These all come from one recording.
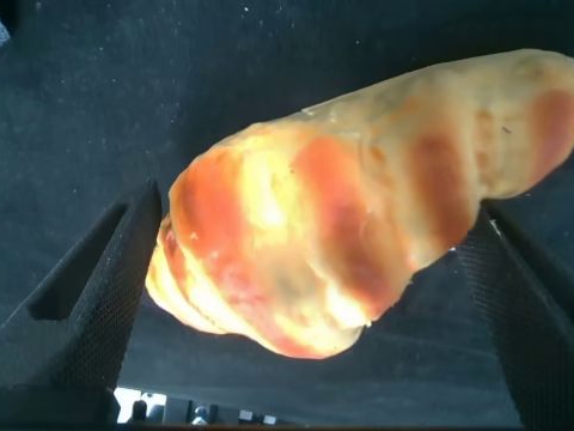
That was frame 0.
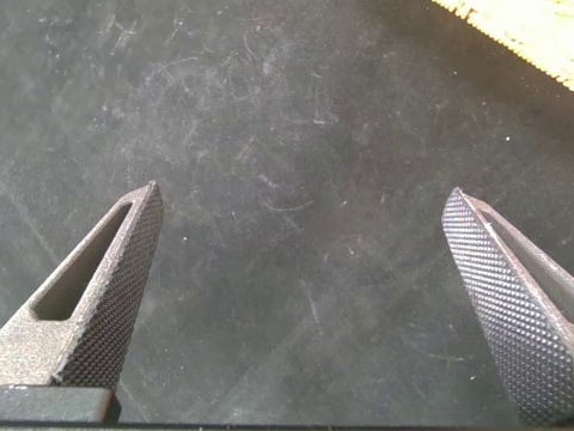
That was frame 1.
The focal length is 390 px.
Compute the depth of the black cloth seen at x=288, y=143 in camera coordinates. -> approximately 0.251 m
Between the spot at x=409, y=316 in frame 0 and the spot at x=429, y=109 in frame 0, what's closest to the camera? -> the spot at x=429, y=109 in frame 0
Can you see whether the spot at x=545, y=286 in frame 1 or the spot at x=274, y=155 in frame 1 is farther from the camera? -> the spot at x=274, y=155 in frame 1
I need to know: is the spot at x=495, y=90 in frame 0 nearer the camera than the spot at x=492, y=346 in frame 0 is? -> yes
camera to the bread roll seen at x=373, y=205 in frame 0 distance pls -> approximately 0.088 m
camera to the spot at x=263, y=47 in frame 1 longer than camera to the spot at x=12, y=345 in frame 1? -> yes
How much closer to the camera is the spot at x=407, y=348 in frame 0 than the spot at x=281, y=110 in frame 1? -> 0.056 m
